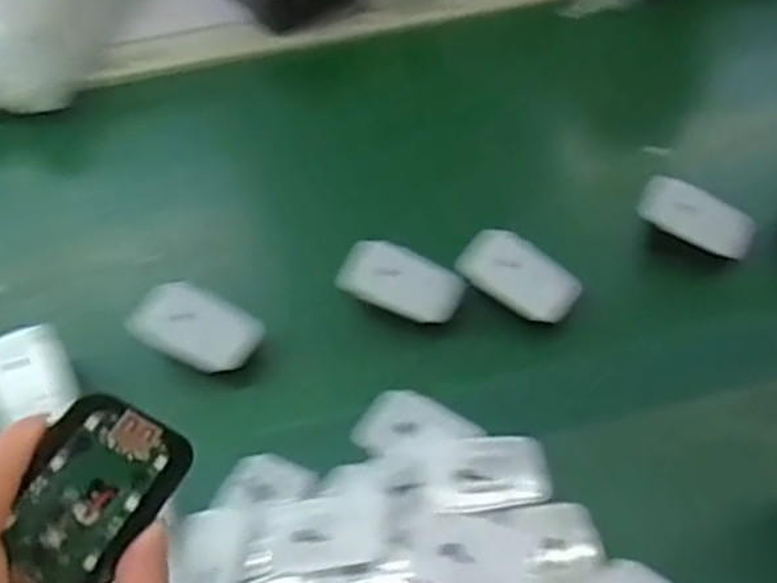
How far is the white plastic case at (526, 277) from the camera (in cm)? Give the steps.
Edges: (470, 243), (571, 309)
Real span ≈ 8.4 cm
Span in pixels = √((571 - 470)² + (309 - 243)²) = 121 px
Focal length ≈ 780 px
Depth = focal length · real span / span in pixels = 780 · 8.4 / 121 = 54.1 cm
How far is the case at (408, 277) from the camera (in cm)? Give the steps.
Edges: (345, 258), (459, 305)
Real span ≈ 8.6 cm
Span in pixels = √((459 - 345)² + (305 - 258)²) = 123 px
Depth = focal length · real span / span in pixels = 780 · 8.6 / 123 = 54.5 cm
